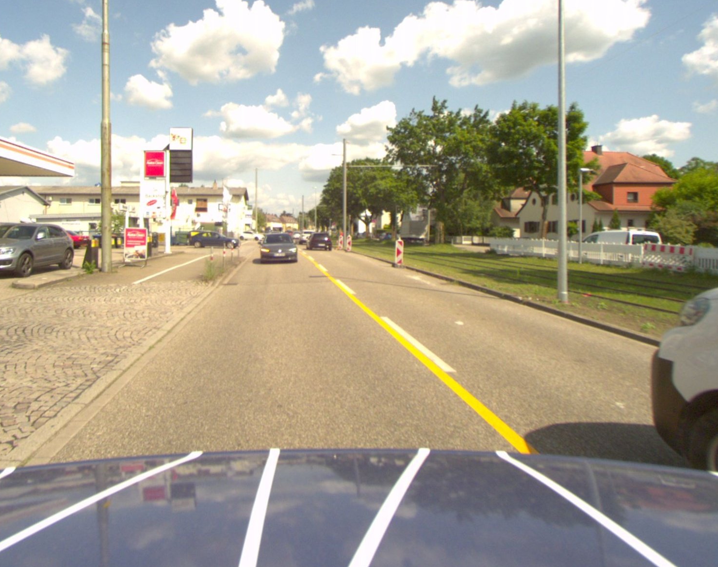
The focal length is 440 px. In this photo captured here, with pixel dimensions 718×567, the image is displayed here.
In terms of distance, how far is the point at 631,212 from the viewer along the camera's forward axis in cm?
4469

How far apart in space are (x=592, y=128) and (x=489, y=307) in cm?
2027

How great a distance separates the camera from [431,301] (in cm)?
1177

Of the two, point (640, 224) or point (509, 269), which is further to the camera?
point (640, 224)

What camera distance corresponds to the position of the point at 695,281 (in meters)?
17.4

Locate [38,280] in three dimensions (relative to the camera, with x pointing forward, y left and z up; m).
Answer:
(11.08, 9.08, -0.01)

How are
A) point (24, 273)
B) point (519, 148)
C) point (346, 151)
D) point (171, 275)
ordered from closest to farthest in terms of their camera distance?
1. point (24, 273)
2. point (171, 275)
3. point (519, 148)
4. point (346, 151)

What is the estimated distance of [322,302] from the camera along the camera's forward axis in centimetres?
1069

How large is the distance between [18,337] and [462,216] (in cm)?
5734

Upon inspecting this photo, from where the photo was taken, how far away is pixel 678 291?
51.9 ft

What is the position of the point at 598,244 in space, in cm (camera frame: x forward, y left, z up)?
(2368, -1103, 201)

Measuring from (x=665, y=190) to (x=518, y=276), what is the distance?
983 inches

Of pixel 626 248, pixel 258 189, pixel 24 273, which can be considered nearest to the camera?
pixel 24 273

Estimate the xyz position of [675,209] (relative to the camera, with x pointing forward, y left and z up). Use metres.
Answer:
(34.97, -21.18, 5.42)

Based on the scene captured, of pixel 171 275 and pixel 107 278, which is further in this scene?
pixel 171 275

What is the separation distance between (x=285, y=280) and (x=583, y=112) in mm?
21985

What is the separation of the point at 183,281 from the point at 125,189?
63793 millimetres

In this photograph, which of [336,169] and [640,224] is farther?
[336,169]

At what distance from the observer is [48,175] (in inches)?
749

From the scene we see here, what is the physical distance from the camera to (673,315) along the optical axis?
442 inches

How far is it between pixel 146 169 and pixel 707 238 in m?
34.0

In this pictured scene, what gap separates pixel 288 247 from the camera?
70.2 feet

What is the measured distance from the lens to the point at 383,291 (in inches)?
520
